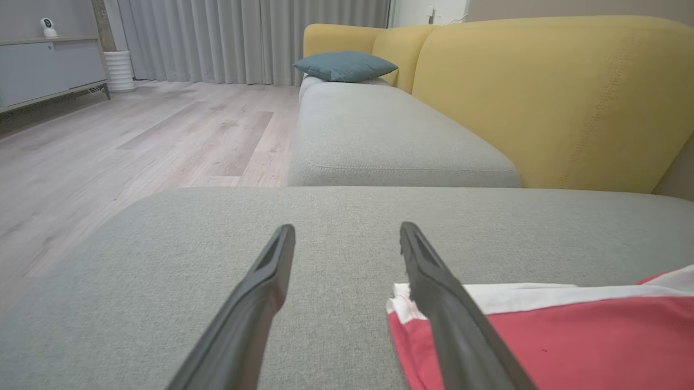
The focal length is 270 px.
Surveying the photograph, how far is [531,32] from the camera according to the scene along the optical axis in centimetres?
73.2

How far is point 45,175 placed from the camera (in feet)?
3.69

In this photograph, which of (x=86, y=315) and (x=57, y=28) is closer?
(x=86, y=315)

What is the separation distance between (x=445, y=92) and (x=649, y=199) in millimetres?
813

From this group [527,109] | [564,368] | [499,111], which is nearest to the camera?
[564,368]

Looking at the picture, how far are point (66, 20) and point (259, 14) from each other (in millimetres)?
1763

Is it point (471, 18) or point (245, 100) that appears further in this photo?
point (245, 100)

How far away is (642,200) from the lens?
46.8cm

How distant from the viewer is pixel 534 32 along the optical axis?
72.1cm

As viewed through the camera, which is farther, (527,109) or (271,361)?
(527,109)

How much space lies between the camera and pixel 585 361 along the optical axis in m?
0.17

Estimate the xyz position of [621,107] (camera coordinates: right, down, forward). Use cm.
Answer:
(54.4, -17.5, 52.0)

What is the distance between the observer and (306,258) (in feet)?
0.89

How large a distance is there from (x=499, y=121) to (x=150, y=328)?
0.91 metres

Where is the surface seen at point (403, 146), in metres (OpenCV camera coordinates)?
(0.136, -0.116, 0.653)

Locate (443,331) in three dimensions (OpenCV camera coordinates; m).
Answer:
(0.025, 0.035, 0.068)

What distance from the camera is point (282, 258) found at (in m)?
0.09

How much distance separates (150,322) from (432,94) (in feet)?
4.36

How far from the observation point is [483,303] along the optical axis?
0.729ft

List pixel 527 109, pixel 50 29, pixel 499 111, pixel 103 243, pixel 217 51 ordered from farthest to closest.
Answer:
1. pixel 217 51
2. pixel 50 29
3. pixel 499 111
4. pixel 527 109
5. pixel 103 243

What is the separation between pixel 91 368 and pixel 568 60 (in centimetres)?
89.4

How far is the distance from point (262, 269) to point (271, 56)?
378.7 cm

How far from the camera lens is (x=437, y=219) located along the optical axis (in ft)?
1.12
